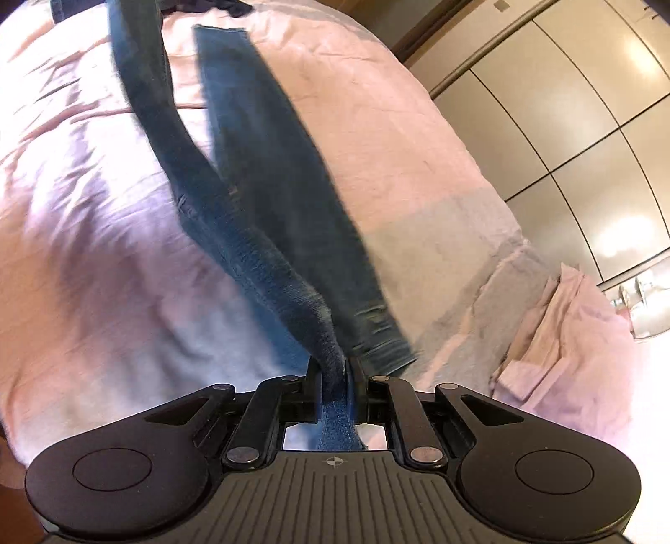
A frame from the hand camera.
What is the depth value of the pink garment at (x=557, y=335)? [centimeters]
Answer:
about 63.4 centimeters
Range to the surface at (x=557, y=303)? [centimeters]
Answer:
about 79.3 centimeters
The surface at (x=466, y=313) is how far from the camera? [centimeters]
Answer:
about 63.5 centimeters
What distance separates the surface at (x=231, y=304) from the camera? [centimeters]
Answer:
about 33.1 centimeters
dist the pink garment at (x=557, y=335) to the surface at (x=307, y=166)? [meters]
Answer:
about 0.697 meters
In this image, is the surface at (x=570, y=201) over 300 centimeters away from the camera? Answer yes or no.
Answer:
no
